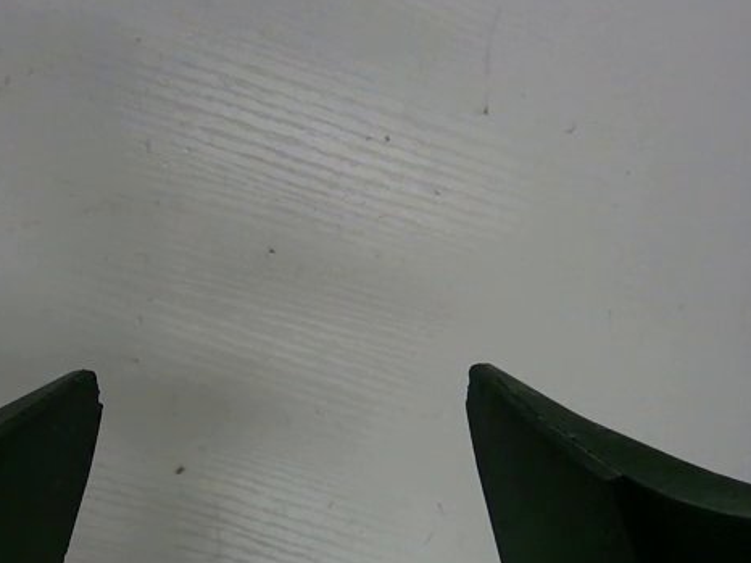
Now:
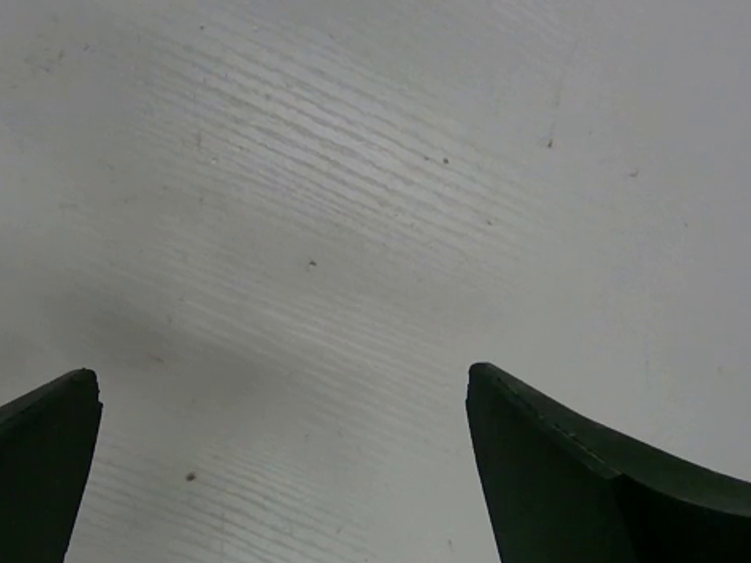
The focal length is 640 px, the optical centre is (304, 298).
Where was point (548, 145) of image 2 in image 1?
[484, 112]
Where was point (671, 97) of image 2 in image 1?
[596, 53]
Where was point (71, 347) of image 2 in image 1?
[51, 358]
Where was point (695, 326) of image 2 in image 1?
[650, 269]
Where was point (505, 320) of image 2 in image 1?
[464, 284]
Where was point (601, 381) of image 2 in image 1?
[567, 332]
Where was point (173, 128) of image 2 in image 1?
[122, 138]
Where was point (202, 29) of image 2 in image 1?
[138, 42]
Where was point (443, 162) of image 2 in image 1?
[385, 139]
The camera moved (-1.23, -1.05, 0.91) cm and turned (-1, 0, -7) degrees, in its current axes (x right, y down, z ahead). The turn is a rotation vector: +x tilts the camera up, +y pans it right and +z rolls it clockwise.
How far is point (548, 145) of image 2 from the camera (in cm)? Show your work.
Match in image 1: (484, 112)
Lens distortion: small
With the camera's turn undone = (484, 112) rotated by (1, 0, 7) degrees = (507, 123)
Shift in x = 507 - 548 = -41 px
Pixels from centre = 507 - 304 = 203 px
Depth = (focal length · move right - pixels from centre · move ahead) / shift = (640 · (-1.23) - 203 · 0.91) / (-41) = (-787.2 - 184.73) / (-41) = -971.93 / (-41) = 23.7 cm
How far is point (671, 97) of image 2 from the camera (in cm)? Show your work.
Match in image 1: (596, 53)
Lens distortion: small
With the camera's turn undone = (596, 53) rotated by (1, 0, 7) degrees = (626, 78)
Shift in x = 626 - 671 = -45 px
Pixels from centre = 626 - 304 = 322 px
Depth = (focal length · move right - pixels from centre · move ahead) / shift = (640 · (-1.23) - 322 · 0.91) / (-45) = (-787.2 - 293.02) / (-45) = -1080.22 / (-45) = 24.0 cm
